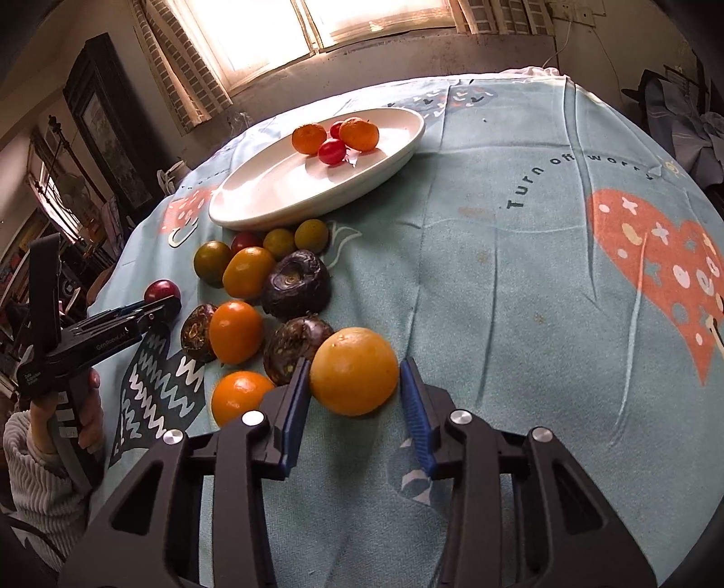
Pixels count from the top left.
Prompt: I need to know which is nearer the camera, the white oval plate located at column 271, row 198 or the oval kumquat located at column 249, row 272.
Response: oval kumquat

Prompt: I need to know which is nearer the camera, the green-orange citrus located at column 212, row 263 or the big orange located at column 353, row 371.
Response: big orange

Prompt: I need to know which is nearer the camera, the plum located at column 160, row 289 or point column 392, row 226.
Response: point column 392, row 226

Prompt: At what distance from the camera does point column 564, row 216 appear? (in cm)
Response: 13.7

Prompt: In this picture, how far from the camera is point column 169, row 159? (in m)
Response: 1.280

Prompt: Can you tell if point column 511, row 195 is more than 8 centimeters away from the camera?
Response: yes

